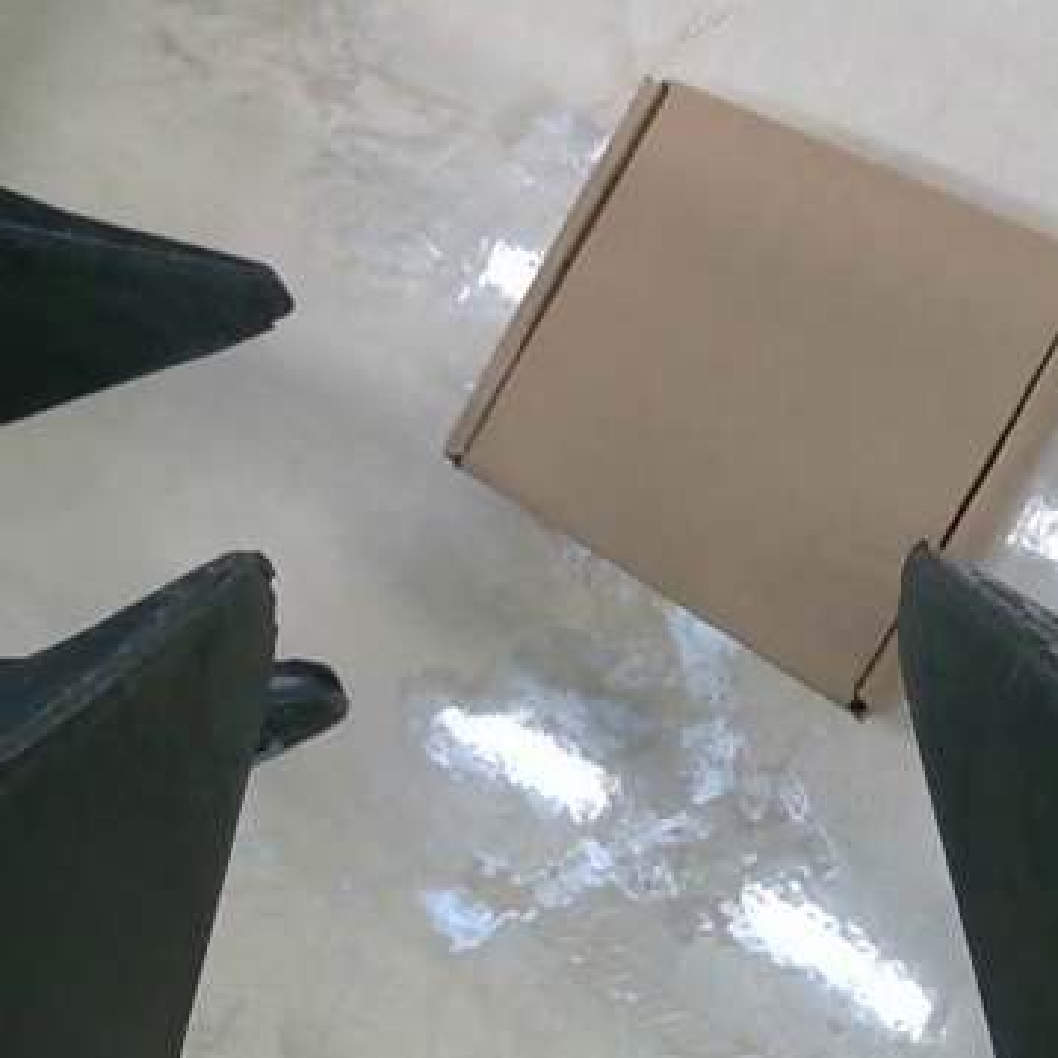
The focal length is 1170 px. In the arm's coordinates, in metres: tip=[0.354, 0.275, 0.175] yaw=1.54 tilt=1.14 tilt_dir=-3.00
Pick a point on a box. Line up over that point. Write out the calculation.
Box: at (781, 364)
Going straight down, the gripper lands at: (746, 624)
Error right in the picture ≈ 0.010 m
Error up in the picture ≈ 0.053 m
Picture right, in the arm's axes = (cos(yaw), sin(yaw)) = (cos(1.54), sin(1.54)) = (0.031, 1.000)
Picture up, in the arm's axes = (-sin(yaw), cos(yaw)) = (-1.000, 0.031)
Move = error right × picture right + error up × picture up = 0.010 × (0.031, 1.000) + 0.053 × (-1.000, 0.031) = (-0.053, 0.012) m
Target = tip + move = (0.354, 0.275) + (-0.053, 0.012) = (0.301, 0.287) m
Distance to move = √((-0.053)² + 0.012²) = 0.054 m
Lined up before the move (within 0.02 m)? 0.054 ≥ 0.02, so no
